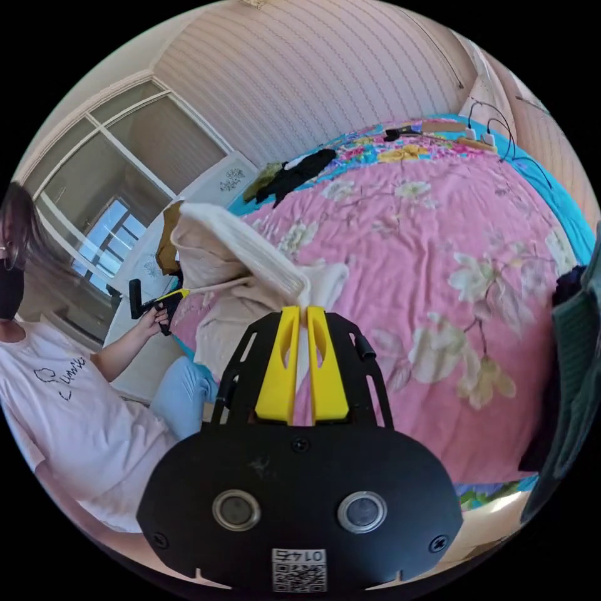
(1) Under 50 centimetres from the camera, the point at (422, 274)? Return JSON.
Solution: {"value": true}
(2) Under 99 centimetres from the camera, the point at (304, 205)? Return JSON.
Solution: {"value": true}
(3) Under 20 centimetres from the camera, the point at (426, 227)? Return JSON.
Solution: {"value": false}
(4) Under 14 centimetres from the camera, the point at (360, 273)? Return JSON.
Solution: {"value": false}
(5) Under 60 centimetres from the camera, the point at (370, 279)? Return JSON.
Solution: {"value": true}
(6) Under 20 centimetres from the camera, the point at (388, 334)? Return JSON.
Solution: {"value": false}
